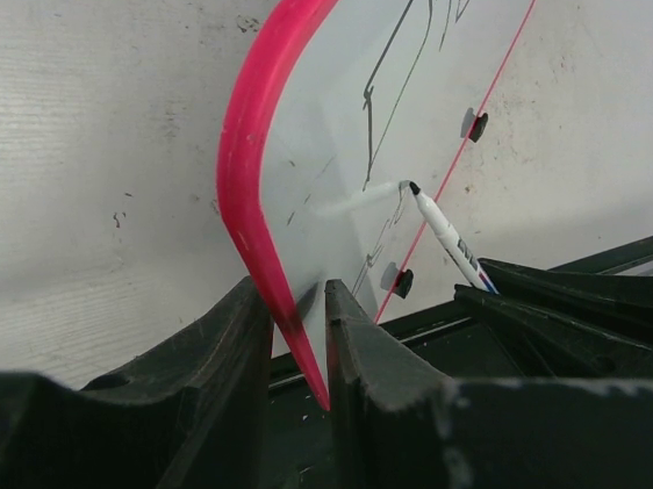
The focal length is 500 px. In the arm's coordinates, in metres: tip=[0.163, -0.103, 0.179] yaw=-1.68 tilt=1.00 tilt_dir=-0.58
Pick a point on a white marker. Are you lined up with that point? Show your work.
White marker: pixel (476, 271)
Spot straight below the gripper: (294, 287)
Offset right in the image: about 0.149 m
Offset up in the image: about -0.010 m, after correcting for the viewing angle (in raw pixels, the point is above the landing spot)
Image right, in the arm's axes = (cos(yaw), sin(yaw)) = (cos(-1.68), sin(-1.68)) = (-0.109, -0.994)
Image up, in the arm's axes = (-sin(yaw), cos(yaw)) = (0.994, -0.109)
Move = offset right * image right + offset up * image up = 0.149 * (-0.109, -0.994) + (-0.010) * (0.994, -0.109) = (-0.026, -0.147) m
New position = tip + move = (0.163, -0.103) + (-0.026, -0.147) = (0.137, -0.250) m
Length of the move = sqrt((-0.026)^2 + (-0.147)^2) = 0.149 m
Lined up (within 0.02 m)? 0.149 >= 0.02, so no
